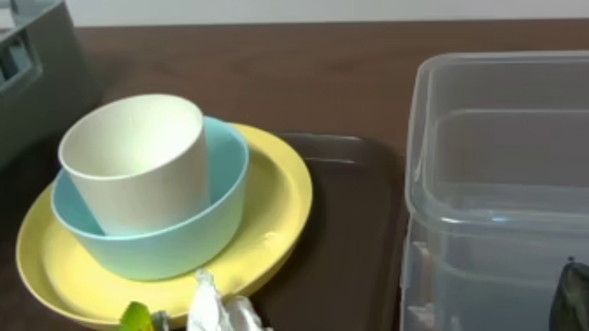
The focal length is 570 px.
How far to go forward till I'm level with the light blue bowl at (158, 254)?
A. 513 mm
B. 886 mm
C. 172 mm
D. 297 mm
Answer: C.
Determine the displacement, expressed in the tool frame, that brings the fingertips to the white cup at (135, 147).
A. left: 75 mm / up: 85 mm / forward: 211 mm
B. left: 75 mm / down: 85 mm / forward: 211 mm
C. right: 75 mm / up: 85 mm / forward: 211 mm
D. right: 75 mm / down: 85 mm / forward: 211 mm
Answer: B.
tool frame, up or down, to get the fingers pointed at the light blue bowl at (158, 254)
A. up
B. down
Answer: B.
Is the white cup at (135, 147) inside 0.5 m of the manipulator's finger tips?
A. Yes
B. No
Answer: A.
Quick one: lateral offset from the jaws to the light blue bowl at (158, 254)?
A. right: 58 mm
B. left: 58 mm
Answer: B.
